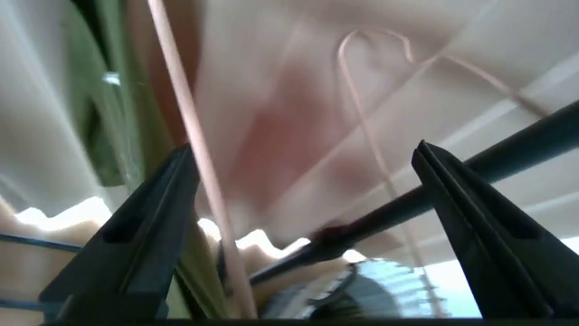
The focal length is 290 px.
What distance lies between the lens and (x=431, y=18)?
0.299m

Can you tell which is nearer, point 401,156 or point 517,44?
point 517,44

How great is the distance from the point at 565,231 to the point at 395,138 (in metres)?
0.627

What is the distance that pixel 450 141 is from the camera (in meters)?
0.491

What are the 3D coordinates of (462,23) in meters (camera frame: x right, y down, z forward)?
(0.183, -0.146, 0.304)

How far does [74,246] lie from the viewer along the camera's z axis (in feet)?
2.720

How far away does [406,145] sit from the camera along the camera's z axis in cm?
49.4

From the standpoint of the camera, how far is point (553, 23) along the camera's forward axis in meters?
0.300

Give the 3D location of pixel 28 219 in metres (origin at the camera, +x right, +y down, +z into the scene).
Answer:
(-0.718, 0.155, 0.798)

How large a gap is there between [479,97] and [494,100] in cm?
2.6

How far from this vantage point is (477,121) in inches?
17.54

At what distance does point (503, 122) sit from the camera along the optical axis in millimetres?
445

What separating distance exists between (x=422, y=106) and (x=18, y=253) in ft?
3.370

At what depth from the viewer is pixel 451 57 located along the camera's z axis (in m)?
0.341

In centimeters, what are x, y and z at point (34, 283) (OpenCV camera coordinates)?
(-66.8, 31.7, 76.0)

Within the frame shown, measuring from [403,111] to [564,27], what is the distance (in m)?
0.185

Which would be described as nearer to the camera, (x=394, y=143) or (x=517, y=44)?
(x=517, y=44)

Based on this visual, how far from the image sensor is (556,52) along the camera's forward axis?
1.084 ft

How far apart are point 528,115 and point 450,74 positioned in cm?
17.1

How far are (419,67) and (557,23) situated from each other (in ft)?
0.440
